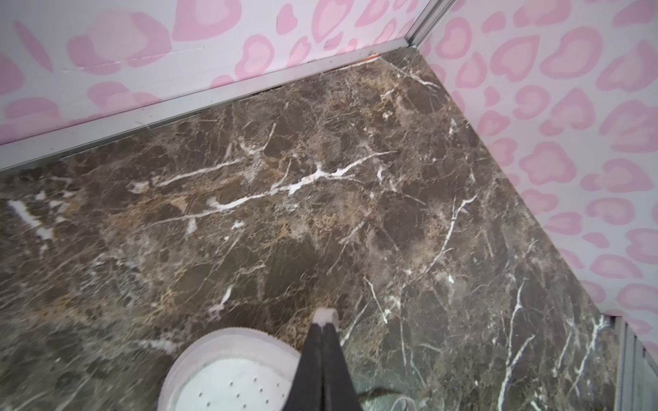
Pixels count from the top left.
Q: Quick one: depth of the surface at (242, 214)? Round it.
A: 0.24 m
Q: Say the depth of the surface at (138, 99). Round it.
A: 0.24 m
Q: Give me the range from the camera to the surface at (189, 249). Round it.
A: 0.21 m
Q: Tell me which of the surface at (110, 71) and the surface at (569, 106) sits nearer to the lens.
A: the surface at (110, 71)
